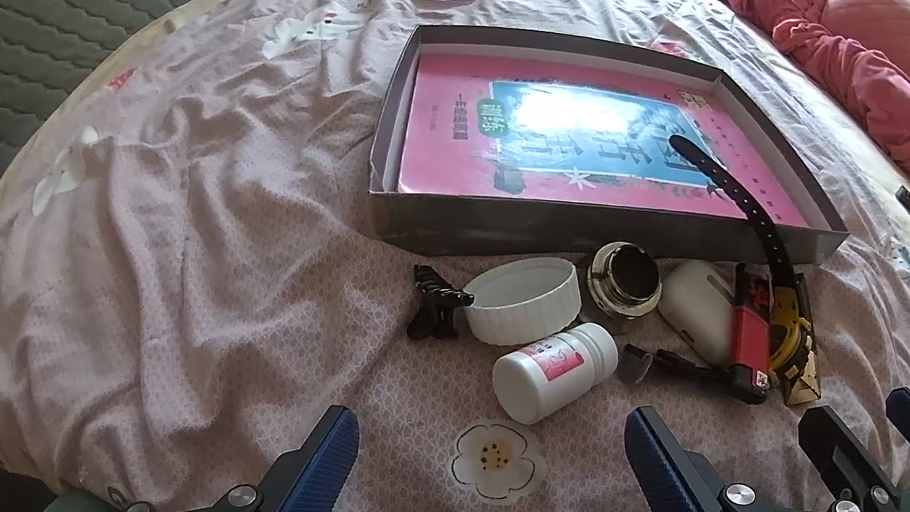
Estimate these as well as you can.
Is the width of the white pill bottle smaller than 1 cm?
nope
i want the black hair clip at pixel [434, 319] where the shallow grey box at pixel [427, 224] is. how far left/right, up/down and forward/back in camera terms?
left: 0.5 cm; up: 4.3 cm; forward: 1.1 cm
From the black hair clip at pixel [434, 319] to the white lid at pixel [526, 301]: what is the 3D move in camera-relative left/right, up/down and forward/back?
right: 3.8 cm; up: 0.7 cm; back: 1.1 cm
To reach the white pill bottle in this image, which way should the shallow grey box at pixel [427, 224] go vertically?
down
